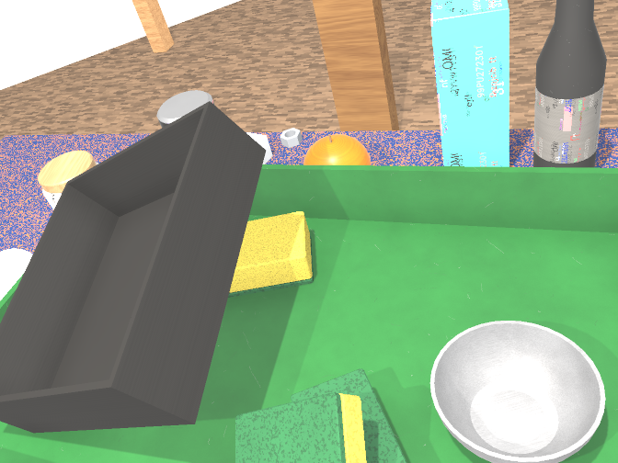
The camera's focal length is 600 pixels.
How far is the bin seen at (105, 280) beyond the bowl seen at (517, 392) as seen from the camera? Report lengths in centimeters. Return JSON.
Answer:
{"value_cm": 13.9}
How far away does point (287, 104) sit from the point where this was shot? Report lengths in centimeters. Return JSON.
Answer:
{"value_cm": 258.8}
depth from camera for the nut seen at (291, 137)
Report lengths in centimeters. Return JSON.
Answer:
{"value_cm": 82.3}
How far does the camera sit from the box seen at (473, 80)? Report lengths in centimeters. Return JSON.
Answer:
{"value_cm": 62.2}
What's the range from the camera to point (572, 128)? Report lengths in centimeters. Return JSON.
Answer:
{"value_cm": 59.3}
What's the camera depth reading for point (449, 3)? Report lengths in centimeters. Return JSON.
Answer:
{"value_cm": 60.5}
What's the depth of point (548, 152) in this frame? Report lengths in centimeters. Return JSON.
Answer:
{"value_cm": 62.3}
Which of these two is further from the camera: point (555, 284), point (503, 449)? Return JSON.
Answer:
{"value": "point (555, 284)"}
